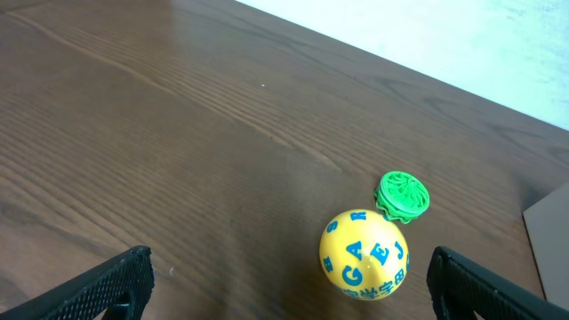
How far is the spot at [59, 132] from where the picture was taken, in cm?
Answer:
Looks like 27.9 cm.
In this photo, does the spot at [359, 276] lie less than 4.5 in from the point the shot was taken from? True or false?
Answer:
false
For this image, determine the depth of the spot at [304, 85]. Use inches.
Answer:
Somewhere near 17.0 in.
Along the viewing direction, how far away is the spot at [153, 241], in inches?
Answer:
8.9 in or so.
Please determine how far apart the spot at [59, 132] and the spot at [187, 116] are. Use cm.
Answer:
12.2 cm
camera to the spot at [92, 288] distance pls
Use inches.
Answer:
2.7 in from the camera.
